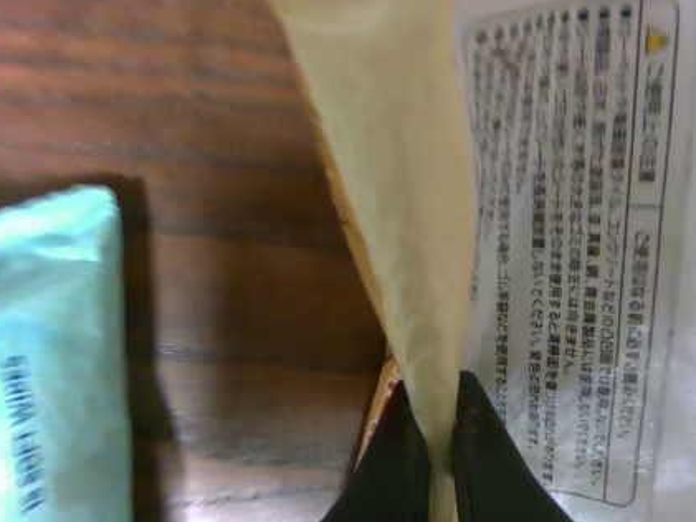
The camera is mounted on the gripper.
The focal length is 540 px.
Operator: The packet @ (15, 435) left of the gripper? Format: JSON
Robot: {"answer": true}
